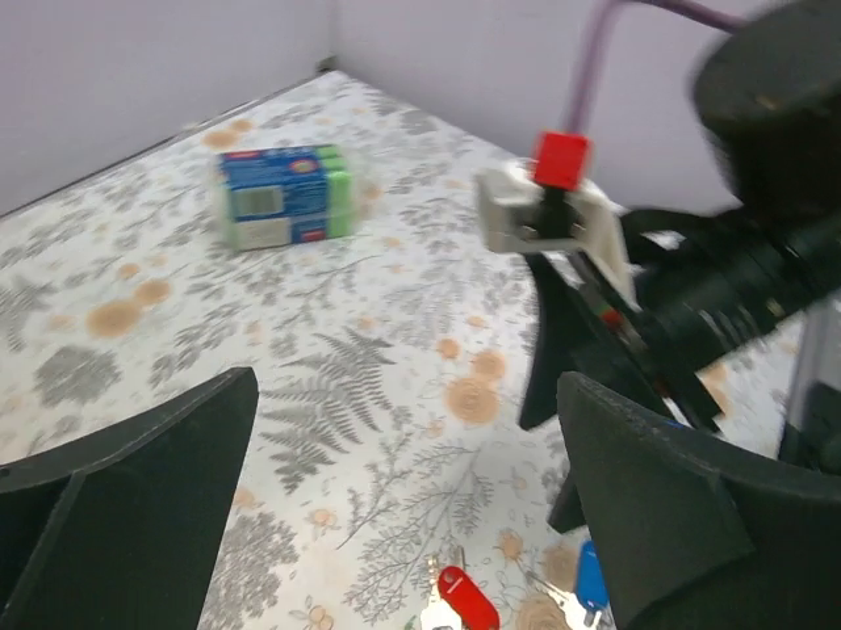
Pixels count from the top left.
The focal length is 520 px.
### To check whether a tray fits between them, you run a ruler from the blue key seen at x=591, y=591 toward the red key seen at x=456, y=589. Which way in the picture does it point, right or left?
left

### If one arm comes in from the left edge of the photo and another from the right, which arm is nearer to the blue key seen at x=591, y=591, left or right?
right

